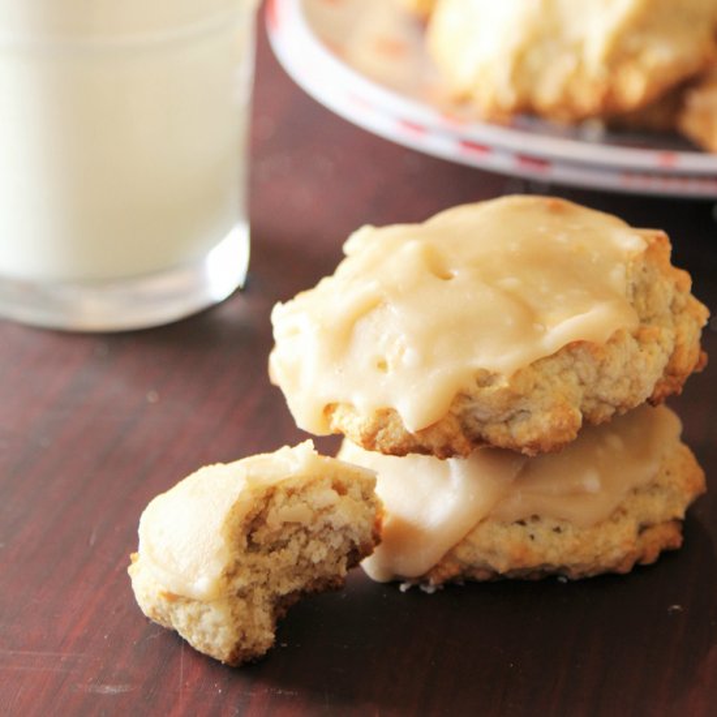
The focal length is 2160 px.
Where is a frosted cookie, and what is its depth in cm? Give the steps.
Pixel: (489, 329)
Opposite edges: (270, 360), (696, 301)
Size in the image = √((696 - 270)² + (360 - 301)²) = 430 px
Real size ≈ 6.8 cm
Depth = focal length × real size / size in the image = 2160 × 6.8 / 430 = 34.2 cm
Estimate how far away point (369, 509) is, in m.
0.34
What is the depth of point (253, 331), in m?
0.43
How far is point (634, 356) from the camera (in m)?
0.34
